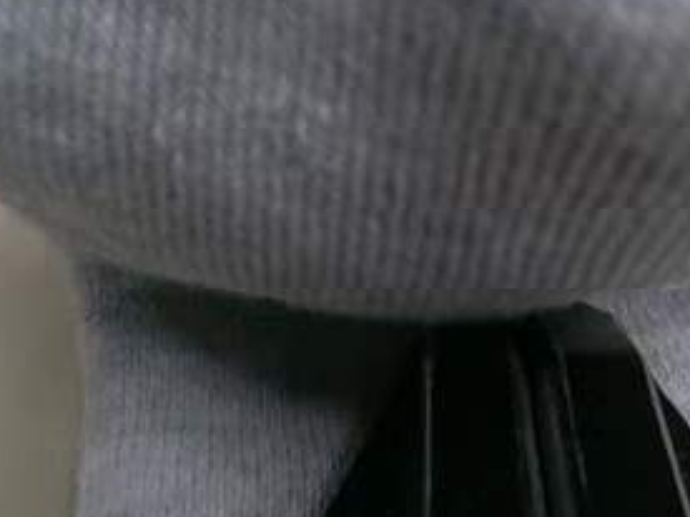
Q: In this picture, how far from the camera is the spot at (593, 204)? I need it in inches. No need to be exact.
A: 2 in.
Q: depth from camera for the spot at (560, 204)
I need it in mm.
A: 59 mm.
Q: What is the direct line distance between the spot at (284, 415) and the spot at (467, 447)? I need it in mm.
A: 31 mm.
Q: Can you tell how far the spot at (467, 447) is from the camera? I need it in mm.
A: 62 mm.
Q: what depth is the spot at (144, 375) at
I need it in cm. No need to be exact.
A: 10 cm.
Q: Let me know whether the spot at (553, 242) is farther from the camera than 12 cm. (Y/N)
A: N.
